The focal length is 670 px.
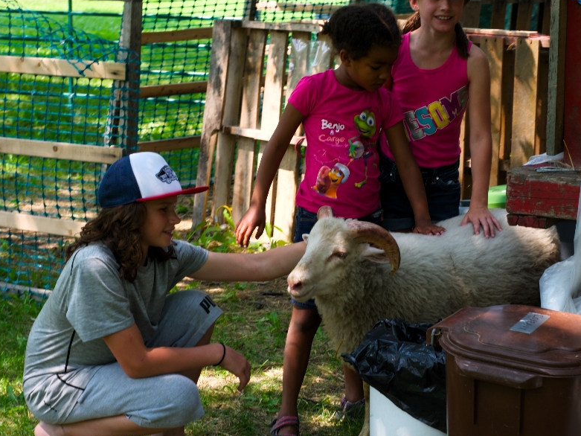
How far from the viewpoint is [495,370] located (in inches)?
78.7

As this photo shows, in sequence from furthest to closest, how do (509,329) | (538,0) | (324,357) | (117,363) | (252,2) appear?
(538,0) → (252,2) → (324,357) → (117,363) → (509,329)

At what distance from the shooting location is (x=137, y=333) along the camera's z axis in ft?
8.24

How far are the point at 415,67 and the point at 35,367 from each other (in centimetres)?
225

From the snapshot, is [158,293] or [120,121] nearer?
[158,293]

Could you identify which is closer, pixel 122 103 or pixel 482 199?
pixel 482 199

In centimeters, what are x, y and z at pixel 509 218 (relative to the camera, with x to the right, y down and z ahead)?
(88, 0, 271)

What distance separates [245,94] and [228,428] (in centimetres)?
343

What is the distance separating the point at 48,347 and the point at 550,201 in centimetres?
205

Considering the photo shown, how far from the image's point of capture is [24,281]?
4910mm

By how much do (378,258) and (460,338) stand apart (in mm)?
1108

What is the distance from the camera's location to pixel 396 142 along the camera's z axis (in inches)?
130

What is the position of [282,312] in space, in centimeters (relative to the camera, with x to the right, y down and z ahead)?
(-6, 68, 484)

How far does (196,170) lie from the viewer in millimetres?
7449

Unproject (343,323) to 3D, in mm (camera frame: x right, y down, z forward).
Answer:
(259, 516, 3287)

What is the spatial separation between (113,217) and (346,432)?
1.61 m

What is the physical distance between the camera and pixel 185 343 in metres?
2.92

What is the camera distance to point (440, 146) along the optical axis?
344cm

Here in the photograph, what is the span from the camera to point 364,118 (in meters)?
3.22

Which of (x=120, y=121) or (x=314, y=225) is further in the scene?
(x=120, y=121)

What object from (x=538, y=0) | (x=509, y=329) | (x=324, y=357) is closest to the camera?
(x=509, y=329)

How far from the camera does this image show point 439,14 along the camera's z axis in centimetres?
323

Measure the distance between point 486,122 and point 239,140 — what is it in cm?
305
